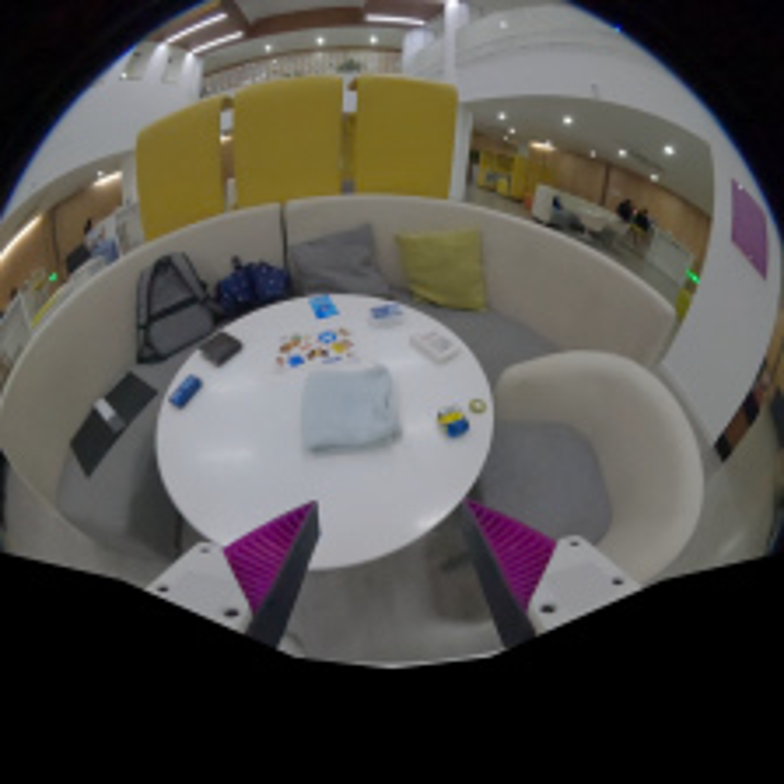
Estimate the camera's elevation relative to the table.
50.0 cm
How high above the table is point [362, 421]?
1.8 cm
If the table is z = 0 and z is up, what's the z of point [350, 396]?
1.9 cm
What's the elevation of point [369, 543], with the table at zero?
0.0 cm
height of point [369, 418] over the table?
1.7 cm
